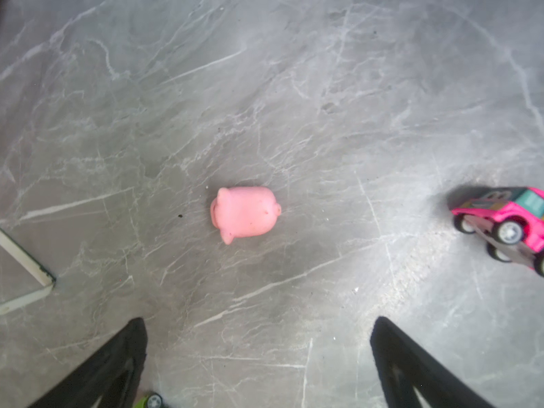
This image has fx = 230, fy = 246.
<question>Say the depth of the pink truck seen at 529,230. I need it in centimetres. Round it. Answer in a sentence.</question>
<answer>In this image, the depth of the pink truck seen at 529,230 is roughly 11 centimetres.</answer>
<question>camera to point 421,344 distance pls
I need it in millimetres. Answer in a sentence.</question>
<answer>The distance from the camera to point 421,344 is 150 millimetres.</answer>
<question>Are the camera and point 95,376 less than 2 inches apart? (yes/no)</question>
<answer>No.</answer>
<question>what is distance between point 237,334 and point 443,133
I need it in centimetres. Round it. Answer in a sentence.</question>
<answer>Taking depth into account, point 237,334 and point 443,133 are 18 centimetres apart.</answer>
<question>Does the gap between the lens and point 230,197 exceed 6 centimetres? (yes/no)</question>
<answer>Yes.</answer>
